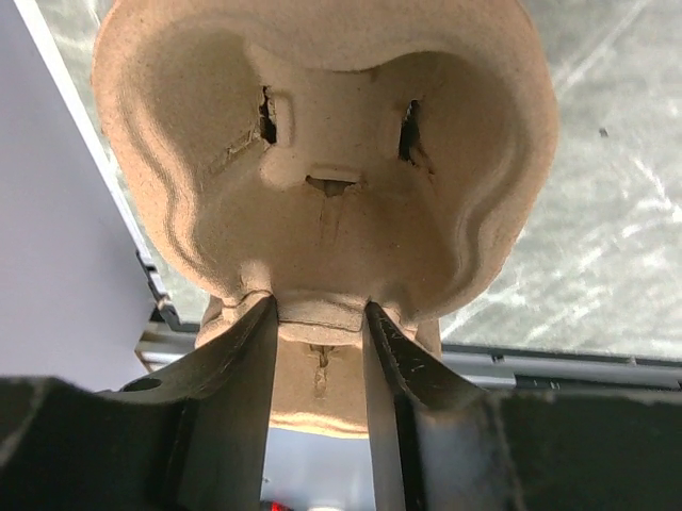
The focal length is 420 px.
Question: depth from camera for point [91, 373]
Report lengths in inches. No need to be exact. Leave out the unit.
Answer: 10

Question: depth from camera for point [409, 414]
Report lengths in inches. No need to be exact. Leave out the unit.
Answer: 2

Question: depth from camera for point [294, 286]
Report lengths in inches. No need to be exact. Leave out the unit.
Answer: 6

Question: depth from camera for point [266, 98]
Report lengths in inches. No need to be exact. Leave out the unit.
Answer: 5

